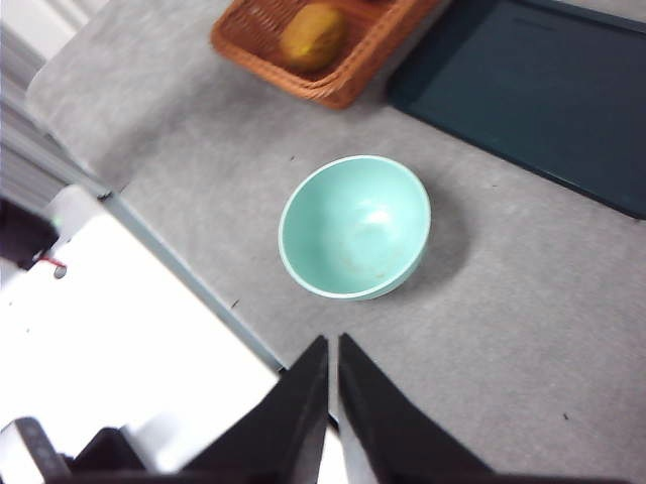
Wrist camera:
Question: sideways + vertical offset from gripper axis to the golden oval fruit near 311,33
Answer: left by 1.9 cm; up by 10.0 cm

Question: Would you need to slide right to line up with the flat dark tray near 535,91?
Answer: yes

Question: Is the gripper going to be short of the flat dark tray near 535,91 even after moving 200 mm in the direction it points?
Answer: yes

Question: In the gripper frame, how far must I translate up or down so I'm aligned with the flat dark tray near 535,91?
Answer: up by 5.0 cm

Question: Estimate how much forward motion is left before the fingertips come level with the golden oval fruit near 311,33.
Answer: 38.9 cm

